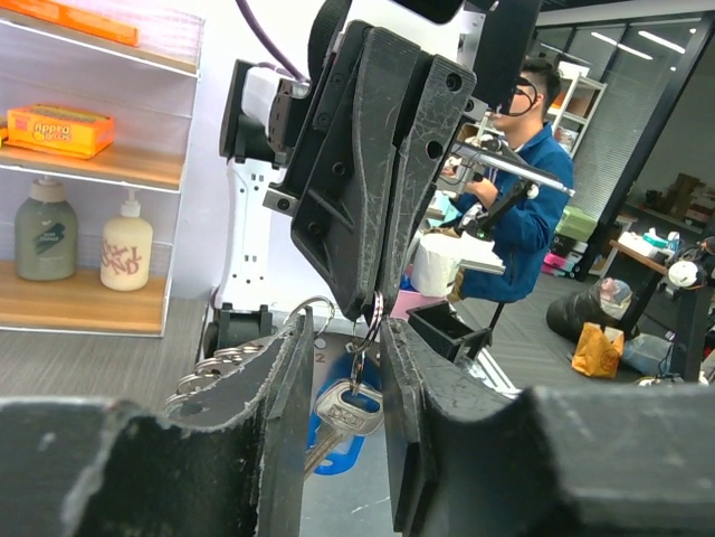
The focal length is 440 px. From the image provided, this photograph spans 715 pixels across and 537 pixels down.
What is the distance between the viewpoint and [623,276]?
3.112 metres

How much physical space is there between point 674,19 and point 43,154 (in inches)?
208.32

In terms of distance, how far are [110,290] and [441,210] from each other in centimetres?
145.3

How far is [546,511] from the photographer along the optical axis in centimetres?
3.7

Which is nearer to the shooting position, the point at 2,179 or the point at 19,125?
the point at 19,125

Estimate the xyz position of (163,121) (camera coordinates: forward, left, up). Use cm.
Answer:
(74.5, 33.3, 25.5)

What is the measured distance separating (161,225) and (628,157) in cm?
473.1

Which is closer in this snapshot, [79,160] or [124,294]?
[79,160]

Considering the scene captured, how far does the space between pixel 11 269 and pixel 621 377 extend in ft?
10.638

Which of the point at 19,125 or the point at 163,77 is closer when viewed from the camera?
the point at 19,125

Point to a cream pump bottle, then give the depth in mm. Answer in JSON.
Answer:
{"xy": [126, 250], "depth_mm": 741}

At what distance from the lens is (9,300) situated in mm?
664

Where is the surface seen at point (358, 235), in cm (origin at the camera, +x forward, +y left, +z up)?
(16.1, 0.0, 1.3)

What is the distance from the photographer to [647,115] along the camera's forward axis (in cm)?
418.1

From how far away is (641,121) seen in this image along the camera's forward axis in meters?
4.213

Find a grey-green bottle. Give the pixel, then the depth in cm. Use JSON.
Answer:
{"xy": [45, 239], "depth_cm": 70.1}

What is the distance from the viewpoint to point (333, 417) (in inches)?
5.79

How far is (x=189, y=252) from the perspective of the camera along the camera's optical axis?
0.837 metres

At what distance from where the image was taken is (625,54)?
14.260 ft
